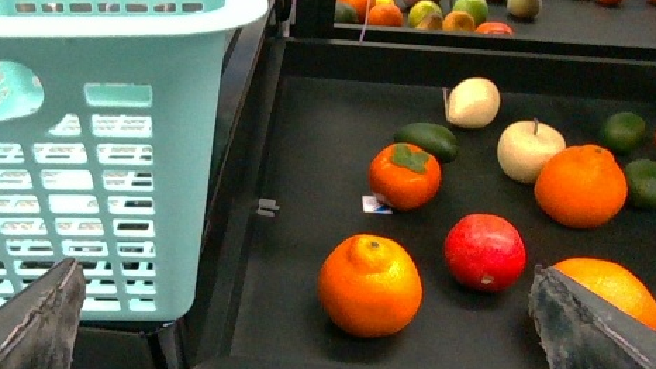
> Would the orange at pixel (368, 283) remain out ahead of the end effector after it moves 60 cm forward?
no
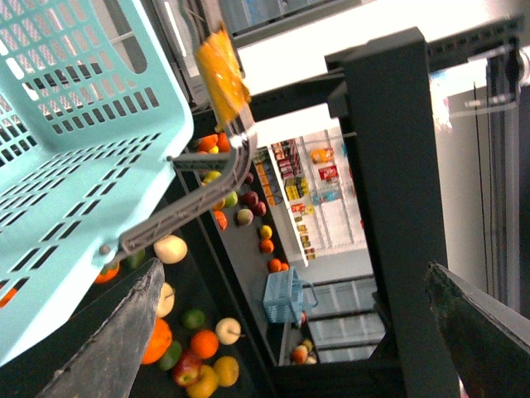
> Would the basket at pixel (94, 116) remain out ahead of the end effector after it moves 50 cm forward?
no
